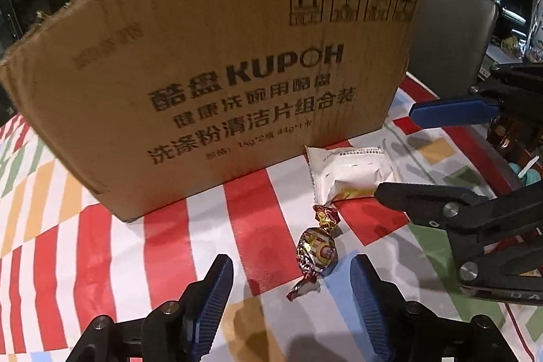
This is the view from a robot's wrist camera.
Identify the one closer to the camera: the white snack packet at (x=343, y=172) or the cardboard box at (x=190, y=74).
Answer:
the cardboard box
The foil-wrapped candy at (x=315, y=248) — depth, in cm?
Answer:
~13.8cm
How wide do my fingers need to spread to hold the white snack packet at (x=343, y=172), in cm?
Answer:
~3.4cm
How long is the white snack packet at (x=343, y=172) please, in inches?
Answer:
~2.2in
